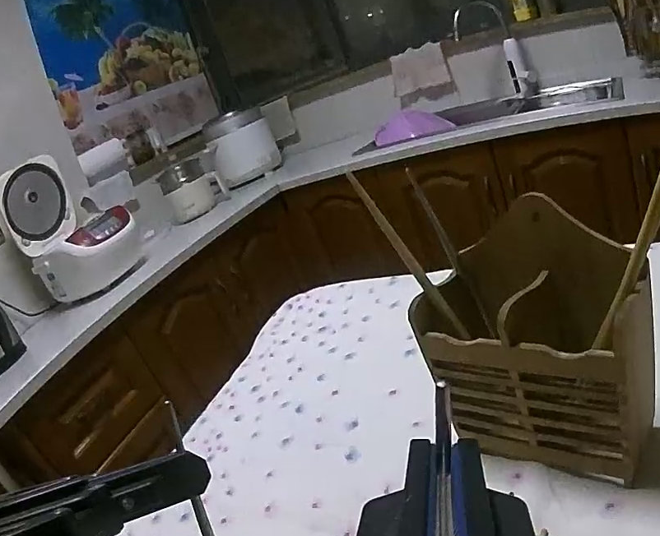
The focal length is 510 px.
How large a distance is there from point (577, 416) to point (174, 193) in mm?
1586

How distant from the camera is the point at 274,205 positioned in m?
1.653

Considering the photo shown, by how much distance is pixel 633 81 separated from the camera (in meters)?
1.259

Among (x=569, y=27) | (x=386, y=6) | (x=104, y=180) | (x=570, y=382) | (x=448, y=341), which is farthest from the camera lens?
(x=386, y=6)

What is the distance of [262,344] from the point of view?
27.74 inches

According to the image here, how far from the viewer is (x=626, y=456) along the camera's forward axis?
0.865 ft

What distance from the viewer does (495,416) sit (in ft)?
1.077

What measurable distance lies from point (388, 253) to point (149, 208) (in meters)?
0.933

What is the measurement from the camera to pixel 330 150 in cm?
188.1

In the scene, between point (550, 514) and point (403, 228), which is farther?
point (403, 228)

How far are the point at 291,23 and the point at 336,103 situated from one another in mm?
496

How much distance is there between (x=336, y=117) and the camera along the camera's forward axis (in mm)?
2061

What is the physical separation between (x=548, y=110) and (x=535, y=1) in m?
0.637

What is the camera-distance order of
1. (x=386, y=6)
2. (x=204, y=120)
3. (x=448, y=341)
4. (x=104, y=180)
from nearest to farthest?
(x=448, y=341)
(x=104, y=180)
(x=386, y=6)
(x=204, y=120)

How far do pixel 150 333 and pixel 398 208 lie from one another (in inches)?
30.66

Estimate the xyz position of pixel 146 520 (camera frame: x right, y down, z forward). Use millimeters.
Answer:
(-202, 249, 455)

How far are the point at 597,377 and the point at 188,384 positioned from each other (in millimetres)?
1185

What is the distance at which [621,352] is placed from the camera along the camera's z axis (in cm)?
23.3

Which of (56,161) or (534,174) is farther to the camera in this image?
(56,161)

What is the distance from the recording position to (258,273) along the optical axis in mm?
1556

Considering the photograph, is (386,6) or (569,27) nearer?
(569,27)

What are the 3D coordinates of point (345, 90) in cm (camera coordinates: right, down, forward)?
(3.9, -72.8, 199.4)

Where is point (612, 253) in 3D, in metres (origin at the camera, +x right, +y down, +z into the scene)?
(0.170, -0.012, 0.275)
